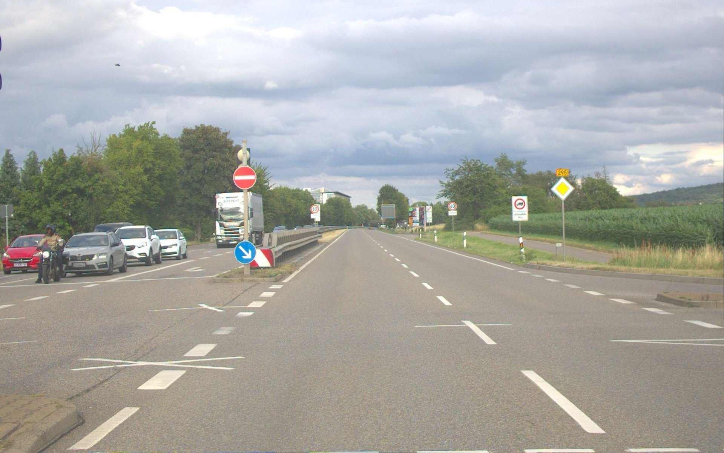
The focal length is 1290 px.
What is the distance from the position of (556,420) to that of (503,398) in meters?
1.33

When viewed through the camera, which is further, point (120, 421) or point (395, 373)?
point (395, 373)

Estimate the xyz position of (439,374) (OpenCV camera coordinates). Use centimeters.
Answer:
(81, 154, 1311)

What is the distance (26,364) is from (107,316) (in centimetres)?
773

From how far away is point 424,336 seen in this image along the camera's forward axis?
57.4ft

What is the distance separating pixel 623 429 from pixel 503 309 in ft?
43.5

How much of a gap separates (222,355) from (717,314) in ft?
35.4

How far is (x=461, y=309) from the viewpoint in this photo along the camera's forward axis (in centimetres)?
2279

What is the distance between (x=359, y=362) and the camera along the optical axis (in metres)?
14.2

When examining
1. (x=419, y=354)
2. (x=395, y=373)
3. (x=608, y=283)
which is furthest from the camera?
(x=608, y=283)

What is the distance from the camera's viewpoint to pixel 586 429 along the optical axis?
31.2 feet

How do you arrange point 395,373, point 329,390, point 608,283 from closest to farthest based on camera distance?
1. point 329,390
2. point 395,373
3. point 608,283

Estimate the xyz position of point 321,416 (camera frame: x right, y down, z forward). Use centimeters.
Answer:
(-30, 153, 1020)

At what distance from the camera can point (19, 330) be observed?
19175 mm

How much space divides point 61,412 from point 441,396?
3465 mm

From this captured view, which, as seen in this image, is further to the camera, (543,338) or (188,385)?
(543,338)

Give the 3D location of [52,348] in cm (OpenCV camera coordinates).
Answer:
(-382, 156, 1608)

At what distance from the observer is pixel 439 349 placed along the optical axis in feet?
51.7

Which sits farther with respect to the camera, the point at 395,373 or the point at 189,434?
the point at 395,373

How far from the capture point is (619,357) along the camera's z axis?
1493cm

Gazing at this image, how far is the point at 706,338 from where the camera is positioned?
17.4m

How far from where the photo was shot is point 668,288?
3066cm

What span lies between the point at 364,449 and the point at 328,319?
11.9m
